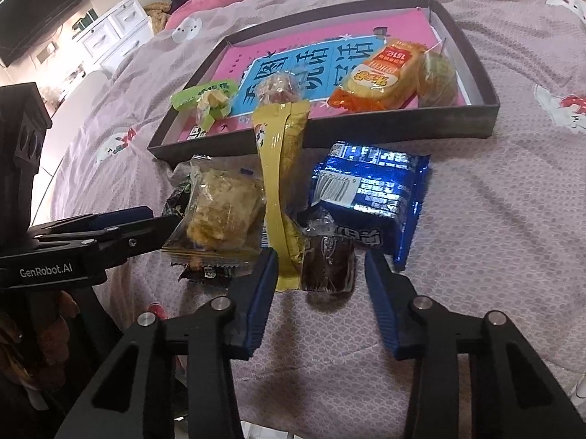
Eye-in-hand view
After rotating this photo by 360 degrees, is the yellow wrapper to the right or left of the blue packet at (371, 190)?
left
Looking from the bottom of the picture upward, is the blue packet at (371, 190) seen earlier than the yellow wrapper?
yes
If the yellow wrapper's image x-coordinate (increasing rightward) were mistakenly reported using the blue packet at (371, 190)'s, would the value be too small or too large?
too large
